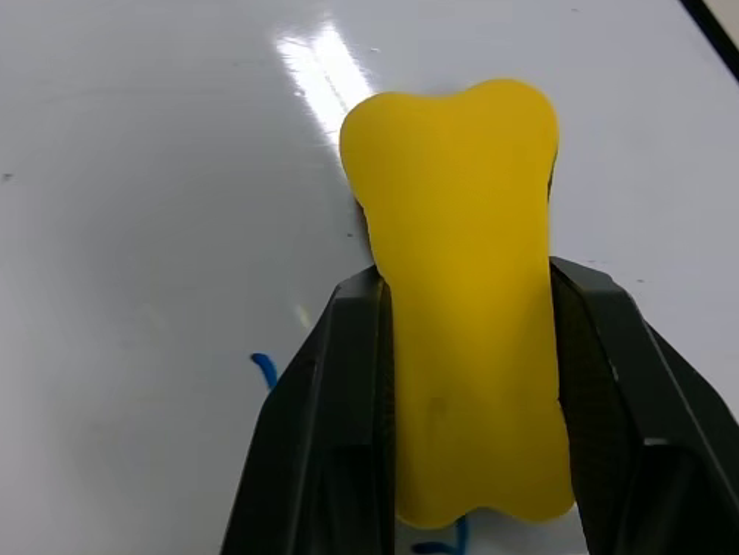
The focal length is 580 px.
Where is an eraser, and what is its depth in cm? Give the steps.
Pixel: (462, 308)
Opposite edges: (446, 96), (474, 509)
Apparent size = √((474 - 446)² + (509 - 96)²) = 414 px
Real size ≈ 6.5 cm
Distance from the camera = focal length · real size / apparent size = 580 · 6.5 / 414 = 9.1 cm
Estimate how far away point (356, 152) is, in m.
0.097
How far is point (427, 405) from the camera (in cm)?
8.7
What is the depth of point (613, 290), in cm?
8.2
